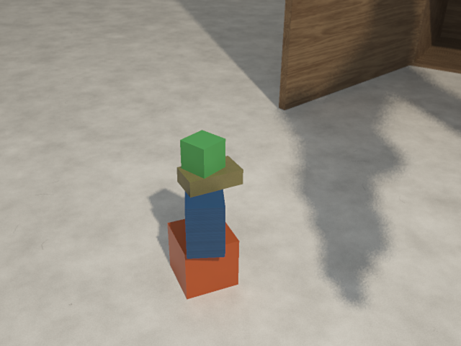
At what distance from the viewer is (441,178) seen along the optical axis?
0.617 meters

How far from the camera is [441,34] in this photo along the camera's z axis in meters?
1.218

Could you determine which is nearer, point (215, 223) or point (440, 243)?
point (215, 223)

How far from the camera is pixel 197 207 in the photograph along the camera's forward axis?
1.237 ft

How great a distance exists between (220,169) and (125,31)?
0.976 m

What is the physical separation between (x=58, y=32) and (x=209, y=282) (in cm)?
102.5

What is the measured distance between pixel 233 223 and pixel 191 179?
154 millimetres

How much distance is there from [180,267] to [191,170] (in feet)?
0.301

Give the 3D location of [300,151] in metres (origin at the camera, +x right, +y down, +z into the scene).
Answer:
(0.097, -0.031, 0.680)

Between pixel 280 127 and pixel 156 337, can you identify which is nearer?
pixel 156 337

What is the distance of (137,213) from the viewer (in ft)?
1.782

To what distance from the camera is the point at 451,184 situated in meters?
0.605

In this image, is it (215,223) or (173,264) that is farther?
(173,264)

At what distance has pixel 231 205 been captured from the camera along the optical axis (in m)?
0.558

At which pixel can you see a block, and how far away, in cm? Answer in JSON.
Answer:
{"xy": [212, 181], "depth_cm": 39.2}

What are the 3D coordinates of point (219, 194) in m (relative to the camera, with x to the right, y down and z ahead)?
(-0.009, 0.017, 0.394)

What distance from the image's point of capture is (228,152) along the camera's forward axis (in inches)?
26.52

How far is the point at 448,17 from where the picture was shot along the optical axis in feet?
3.917
